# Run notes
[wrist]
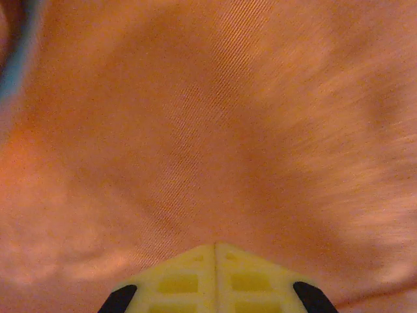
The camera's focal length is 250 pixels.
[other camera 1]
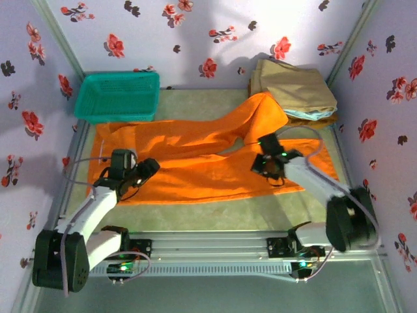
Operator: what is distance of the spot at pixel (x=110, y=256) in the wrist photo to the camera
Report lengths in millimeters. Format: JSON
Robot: {"result_mm": 166}
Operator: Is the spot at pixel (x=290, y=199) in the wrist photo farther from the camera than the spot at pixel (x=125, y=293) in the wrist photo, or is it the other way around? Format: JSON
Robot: {"result": "spot at pixel (x=290, y=199) in the wrist photo"}
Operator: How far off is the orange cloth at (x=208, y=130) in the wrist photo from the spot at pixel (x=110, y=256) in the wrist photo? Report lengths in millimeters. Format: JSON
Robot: {"result_mm": 106}
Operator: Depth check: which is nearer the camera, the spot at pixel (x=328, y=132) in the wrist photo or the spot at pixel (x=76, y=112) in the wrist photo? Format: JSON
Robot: {"result": "spot at pixel (x=328, y=132) in the wrist photo"}
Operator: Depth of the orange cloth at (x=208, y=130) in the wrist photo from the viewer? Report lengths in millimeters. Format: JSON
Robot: {"result_mm": 139}
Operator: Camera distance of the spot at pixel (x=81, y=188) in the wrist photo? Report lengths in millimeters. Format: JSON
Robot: {"result_mm": 165}
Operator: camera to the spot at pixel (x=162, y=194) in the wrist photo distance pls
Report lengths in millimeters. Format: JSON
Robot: {"result_mm": 151}
